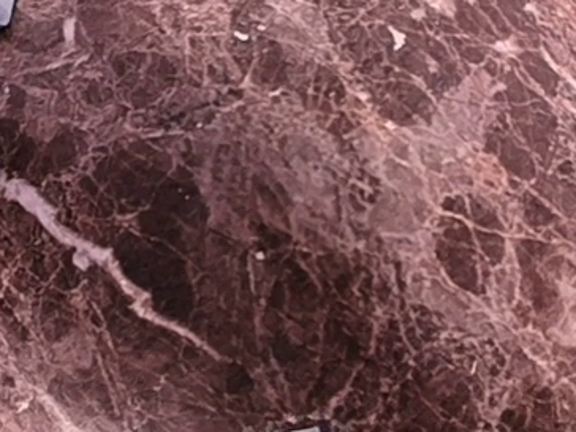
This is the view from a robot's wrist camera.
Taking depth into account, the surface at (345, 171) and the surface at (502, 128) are 3.5 cm apart.
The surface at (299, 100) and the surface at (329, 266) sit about 3.6 cm from each other.
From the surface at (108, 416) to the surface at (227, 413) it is 2.6 cm.
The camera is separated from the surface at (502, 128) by 10.8 cm.
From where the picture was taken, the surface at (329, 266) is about 10.6 cm away.
